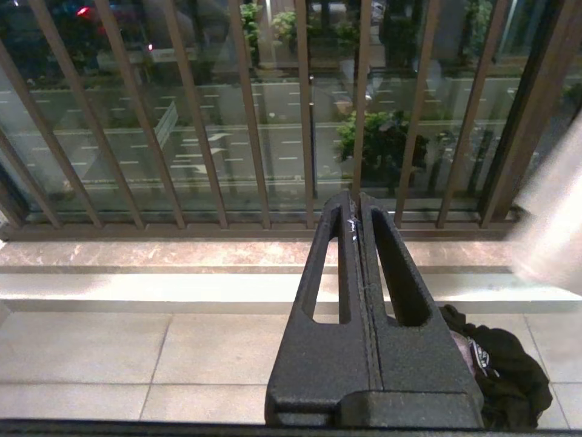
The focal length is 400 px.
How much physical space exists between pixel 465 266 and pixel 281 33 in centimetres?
76.7

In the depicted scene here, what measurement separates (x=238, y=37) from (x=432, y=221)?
71.0 centimetres

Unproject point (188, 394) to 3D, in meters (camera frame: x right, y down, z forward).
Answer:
(-0.294, 0.507, 1.156)

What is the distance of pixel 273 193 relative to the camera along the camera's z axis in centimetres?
110.5

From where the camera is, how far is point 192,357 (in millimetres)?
1233

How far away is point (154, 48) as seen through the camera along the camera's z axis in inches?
32.68

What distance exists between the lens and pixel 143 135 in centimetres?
98.5

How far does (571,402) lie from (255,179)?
3.508 ft

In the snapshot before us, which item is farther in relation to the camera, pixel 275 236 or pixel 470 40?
pixel 275 236

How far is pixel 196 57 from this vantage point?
837mm

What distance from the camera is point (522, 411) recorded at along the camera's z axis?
70.3 centimetres

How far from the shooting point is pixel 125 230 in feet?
3.887

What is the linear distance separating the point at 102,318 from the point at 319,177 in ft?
2.876

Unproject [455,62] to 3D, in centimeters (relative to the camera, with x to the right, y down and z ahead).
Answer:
(34.4, -32.7, 80.7)

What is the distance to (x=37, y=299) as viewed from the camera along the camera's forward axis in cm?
134.0

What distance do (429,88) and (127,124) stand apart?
705mm

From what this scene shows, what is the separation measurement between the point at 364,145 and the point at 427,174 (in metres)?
0.197

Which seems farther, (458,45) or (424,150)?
(424,150)

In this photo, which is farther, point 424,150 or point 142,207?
point 142,207

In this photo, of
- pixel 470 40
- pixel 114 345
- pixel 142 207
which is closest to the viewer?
pixel 470 40

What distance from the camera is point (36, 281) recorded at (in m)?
1.293

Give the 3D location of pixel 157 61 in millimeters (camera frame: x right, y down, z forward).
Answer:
(-277, -328, 851)

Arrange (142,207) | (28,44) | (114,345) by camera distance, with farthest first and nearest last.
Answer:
(114,345)
(142,207)
(28,44)
